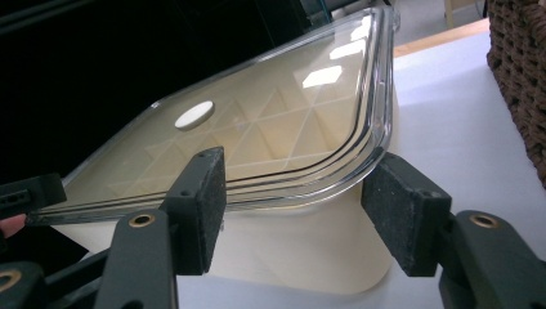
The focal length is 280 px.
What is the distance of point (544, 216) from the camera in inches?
5.25

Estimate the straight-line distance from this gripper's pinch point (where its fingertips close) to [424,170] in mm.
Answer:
120

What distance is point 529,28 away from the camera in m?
0.137

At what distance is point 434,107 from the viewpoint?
23.2 centimetres

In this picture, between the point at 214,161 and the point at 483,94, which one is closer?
the point at 214,161

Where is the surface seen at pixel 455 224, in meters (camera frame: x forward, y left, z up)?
(0.064, -0.042, -0.016)

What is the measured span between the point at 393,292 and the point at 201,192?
0.117 metres

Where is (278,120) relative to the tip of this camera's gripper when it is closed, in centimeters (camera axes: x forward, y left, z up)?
(12.1, 0.3, 3.7)

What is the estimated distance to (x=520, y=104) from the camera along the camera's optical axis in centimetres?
17.2

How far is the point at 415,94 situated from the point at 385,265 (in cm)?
17.9

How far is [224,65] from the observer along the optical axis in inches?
55.55

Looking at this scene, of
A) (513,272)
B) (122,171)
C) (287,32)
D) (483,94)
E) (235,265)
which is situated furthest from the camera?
(287,32)

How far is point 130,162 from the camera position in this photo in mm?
287

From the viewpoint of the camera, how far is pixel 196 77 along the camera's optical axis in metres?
1.351

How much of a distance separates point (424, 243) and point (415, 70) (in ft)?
0.908

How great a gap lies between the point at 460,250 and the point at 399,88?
0.253 metres

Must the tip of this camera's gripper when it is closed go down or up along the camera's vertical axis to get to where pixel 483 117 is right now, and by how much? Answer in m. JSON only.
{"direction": "up", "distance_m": 0.035}

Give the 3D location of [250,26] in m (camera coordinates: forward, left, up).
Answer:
(1.236, 0.093, 0.572)

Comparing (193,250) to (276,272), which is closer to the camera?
(193,250)

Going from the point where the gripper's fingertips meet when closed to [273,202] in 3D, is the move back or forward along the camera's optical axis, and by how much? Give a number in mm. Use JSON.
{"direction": "back", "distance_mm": 19}

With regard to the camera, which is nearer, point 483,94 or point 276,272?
point 276,272

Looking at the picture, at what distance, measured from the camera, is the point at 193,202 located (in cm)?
6.9

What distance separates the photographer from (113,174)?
0.277 m

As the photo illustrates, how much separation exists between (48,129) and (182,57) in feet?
2.101

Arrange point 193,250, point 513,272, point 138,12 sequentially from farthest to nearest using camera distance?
point 138,12, point 193,250, point 513,272

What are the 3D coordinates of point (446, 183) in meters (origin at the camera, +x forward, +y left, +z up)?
(0.171, -0.108, -0.017)

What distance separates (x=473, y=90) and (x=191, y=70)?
4.204 ft
